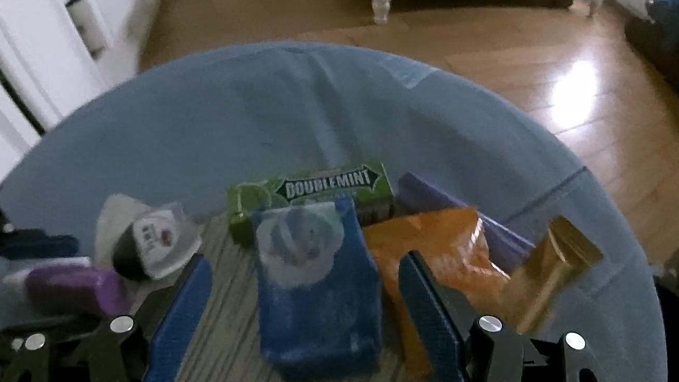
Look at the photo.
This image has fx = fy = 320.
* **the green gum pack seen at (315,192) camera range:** 15.4cm.
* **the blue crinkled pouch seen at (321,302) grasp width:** 4.7cm.
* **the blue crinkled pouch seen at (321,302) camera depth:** 11.6cm.
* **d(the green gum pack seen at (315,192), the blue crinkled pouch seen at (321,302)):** 5.6cm.
